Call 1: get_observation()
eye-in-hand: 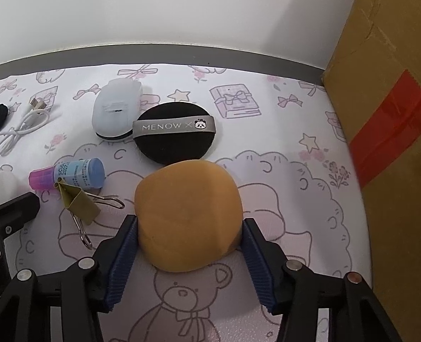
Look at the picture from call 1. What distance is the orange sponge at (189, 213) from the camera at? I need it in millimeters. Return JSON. {"estimate_mm": 110}
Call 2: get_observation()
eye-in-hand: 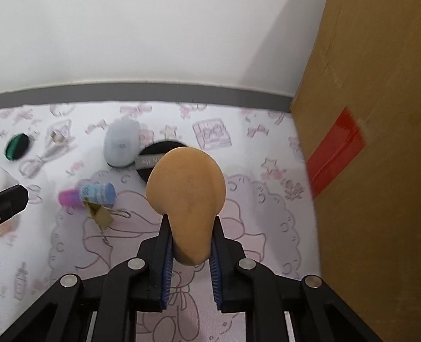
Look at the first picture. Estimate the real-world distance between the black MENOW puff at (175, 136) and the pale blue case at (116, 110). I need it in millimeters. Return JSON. {"estimate_mm": 54}
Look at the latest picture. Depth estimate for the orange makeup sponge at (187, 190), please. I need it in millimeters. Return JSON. {"estimate_mm": 109}
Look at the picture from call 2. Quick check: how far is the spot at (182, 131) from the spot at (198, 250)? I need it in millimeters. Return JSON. {"estimate_mm": 169}
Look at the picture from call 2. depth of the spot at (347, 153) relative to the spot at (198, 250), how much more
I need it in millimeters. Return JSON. {"estimate_mm": 55}
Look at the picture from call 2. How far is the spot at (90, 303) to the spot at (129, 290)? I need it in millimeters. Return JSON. {"estimate_mm": 16}
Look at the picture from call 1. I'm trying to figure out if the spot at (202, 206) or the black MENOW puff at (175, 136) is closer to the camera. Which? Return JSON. {"estimate": "spot at (202, 206)"}
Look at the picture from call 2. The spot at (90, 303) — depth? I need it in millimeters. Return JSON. {"estimate_mm": 58}
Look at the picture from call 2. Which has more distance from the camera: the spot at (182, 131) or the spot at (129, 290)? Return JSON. {"estimate": "spot at (182, 131)"}
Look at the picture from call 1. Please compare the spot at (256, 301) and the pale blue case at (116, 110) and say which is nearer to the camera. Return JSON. {"estimate": "spot at (256, 301)"}
